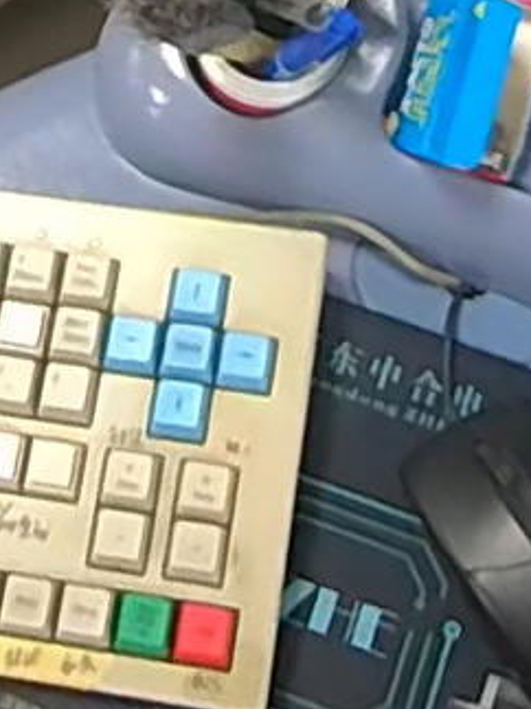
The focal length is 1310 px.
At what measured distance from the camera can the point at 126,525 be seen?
1.382 feet

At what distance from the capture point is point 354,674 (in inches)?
17.24

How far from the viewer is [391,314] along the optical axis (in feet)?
1.539

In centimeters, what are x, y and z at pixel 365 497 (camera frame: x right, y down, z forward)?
(3.4, 4.8, 45.3)

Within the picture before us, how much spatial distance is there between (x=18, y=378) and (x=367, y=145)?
0.142 meters

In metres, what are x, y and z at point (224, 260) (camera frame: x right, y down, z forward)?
(-0.014, -0.032, 0.435)

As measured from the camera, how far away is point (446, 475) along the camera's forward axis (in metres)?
0.437

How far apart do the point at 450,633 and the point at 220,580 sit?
81mm

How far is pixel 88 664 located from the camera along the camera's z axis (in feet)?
1.367

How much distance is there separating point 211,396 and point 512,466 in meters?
0.100

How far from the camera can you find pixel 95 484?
1.390 feet

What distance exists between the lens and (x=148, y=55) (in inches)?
18.49

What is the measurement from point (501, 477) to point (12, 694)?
0.174m

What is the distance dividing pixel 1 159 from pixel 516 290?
198 mm

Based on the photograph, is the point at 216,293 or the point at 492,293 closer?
the point at 216,293

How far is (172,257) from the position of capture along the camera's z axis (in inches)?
17.19

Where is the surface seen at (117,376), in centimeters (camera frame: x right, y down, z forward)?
(-4.9, 0.7, 42.9)

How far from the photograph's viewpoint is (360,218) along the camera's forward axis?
0.464 m

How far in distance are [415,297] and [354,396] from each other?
0.043 metres
